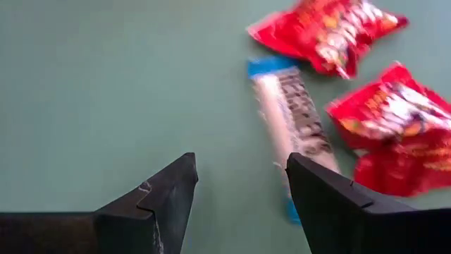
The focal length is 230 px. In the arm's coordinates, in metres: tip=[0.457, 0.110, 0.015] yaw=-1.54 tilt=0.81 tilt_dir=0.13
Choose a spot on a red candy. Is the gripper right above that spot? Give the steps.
Red candy: pixel (326, 32)
Spot straight below the gripper: (246, 174)
Error right in the picture ≈ 0.050 m
Error up in the picture ≈ 0.078 m
Picture right, in the arm's axes = (cos(yaw), sin(yaw)) = (cos(-1.54), sin(-1.54)) = (0.031, -1.000)
Picture up, in the arm's axes = (-sin(yaw), cos(yaw)) = (1.000, 0.031)
Move = error right · picture right + error up · picture up = 0.050 · (0.031, -1.000) + 0.078 · (1.000, 0.031) = (0.080, -0.048) m
New position = tip + move = (0.457, 0.110) + (0.080, -0.048) = (0.537, 0.062) m
Distance to move = √(0.080² + (-0.048)²) = 0.093 m
Lined up (within 0.02 m)? 0.093 ≥ 0.02, so no
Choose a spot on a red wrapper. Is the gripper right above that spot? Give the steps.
Red wrapper: pixel (392, 116)
Spot straight below the gripper: (246, 174)
Error right in the picture ≈ 0.071 m
Error up in the picture ≈ 0.022 m
Picture right, in the arm's axes = (cos(yaw), sin(yaw)) = (cos(-1.54), sin(-1.54)) = (0.031, -1.000)
Picture up, in the arm's axes = (-sin(yaw), cos(yaw)) = (1.000, 0.031)
Move = error right · picture right + error up · picture up = 0.071 · (0.031, -1.000) + 0.022 · (1.000, 0.031) = (0.024, -0.070) m
New position = tip + move = (0.457, 0.110) + (0.024, -0.070) = (0.481, 0.040) m
Distance to move = √(0.024² + (-0.070)²) = 0.074 m
Lined up (within 0.02 m)? 0.074 ≥ 0.02, so no
